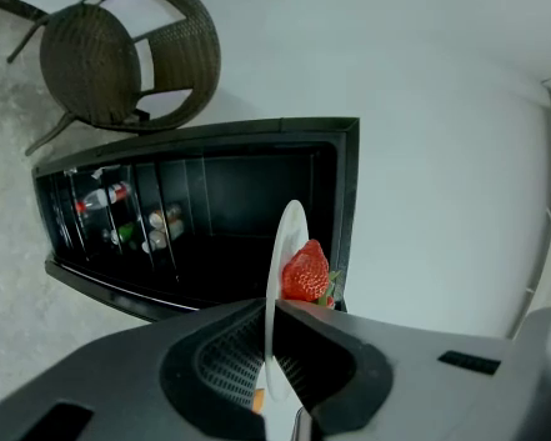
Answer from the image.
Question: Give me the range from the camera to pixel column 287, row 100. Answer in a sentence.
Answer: Measured from the camera, pixel column 287, row 100 is 0.751 m away.

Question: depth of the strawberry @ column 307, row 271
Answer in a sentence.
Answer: The z-distance from the camera to the strawberry @ column 307, row 271 is 0.123 m.

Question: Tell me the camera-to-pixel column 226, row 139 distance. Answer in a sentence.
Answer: Seen from the camera, pixel column 226, row 139 lies at a depth of 0.263 m.

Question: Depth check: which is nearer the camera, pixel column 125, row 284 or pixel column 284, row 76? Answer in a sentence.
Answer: Comparing how far pixel column 125, row 284 and pixel column 284, row 76 are from the camera, the nearer is pixel column 125, row 284.

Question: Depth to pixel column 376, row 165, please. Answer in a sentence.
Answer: Pixel column 376, row 165 lies at roughly 0.771 m from the camera.

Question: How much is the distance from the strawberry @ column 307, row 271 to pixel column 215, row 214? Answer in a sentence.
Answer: In the real scene, the strawberry @ column 307, row 271 and pixel column 215, row 214 are separated by 0.556 m, point to point.

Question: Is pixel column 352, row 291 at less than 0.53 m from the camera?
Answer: No.

